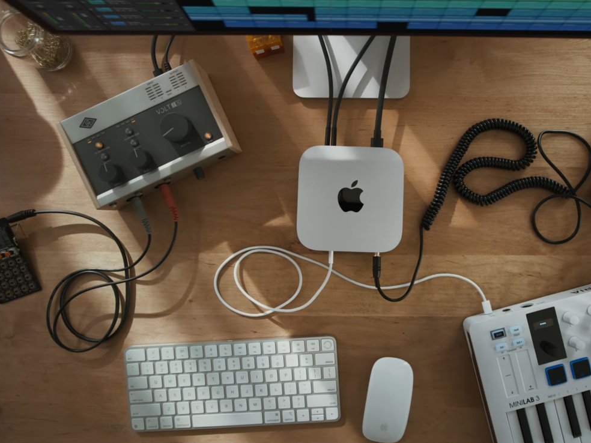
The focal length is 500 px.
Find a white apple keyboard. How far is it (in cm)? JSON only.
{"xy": [233, 383], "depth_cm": 65.8}
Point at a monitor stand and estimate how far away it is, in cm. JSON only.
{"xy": [342, 63], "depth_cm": 66.9}
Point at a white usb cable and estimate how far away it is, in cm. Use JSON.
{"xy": [300, 286], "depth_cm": 66.6}
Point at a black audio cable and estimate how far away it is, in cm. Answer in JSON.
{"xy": [515, 184], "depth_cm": 66.2}
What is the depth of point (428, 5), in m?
0.51
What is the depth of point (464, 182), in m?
0.68
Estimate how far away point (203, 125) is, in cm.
63.3
